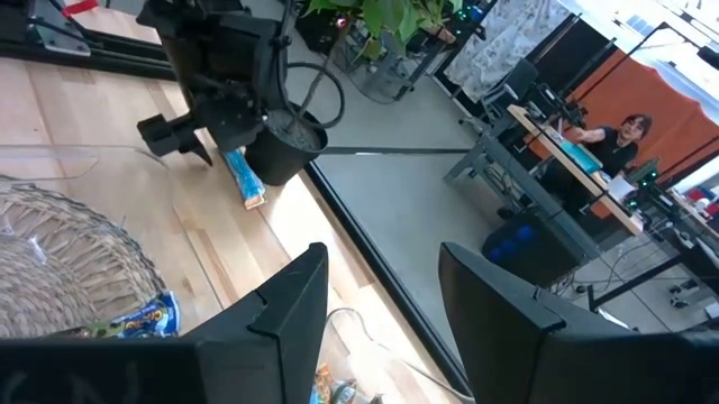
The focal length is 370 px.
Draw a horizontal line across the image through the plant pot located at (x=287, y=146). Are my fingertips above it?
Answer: No.
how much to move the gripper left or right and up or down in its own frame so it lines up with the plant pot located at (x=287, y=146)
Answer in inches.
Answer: You'd move 4 inches left and 2 inches down.
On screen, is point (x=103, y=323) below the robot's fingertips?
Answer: Yes.
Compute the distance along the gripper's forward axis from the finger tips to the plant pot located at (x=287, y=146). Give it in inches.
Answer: Roughly 16 inches ahead of the tips.
